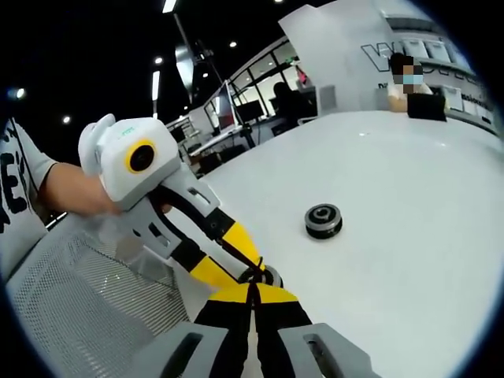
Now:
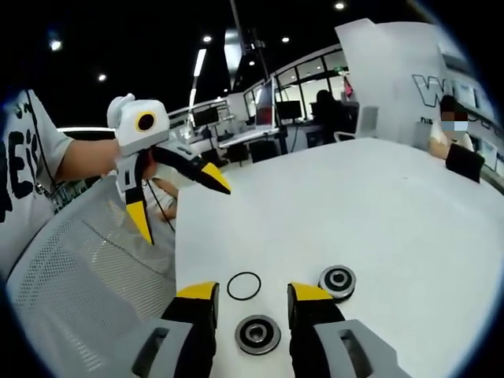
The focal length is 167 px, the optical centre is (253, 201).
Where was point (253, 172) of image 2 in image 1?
[228, 169]
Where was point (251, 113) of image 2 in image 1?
[215, 124]
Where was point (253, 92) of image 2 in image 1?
[213, 103]
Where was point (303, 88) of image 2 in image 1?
[260, 87]
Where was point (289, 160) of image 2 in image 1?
[258, 150]
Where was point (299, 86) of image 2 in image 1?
[255, 86]
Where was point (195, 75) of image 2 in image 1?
[154, 99]
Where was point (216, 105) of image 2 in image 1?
[180, 125]
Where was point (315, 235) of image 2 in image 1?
[293, 194]
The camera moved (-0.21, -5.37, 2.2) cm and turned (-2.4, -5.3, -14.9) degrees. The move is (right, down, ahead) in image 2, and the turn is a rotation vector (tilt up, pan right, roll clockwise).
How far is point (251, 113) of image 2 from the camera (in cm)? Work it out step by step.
Same point in image 1: (215, 124)
Lens distortion: too large to triangulate
Depth ≈ 448.1 cm
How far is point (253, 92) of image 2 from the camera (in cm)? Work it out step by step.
Same point in image 1: (213, 103)
Lens distortion: too large to triangulate
Depth ≈ 417.6 cm
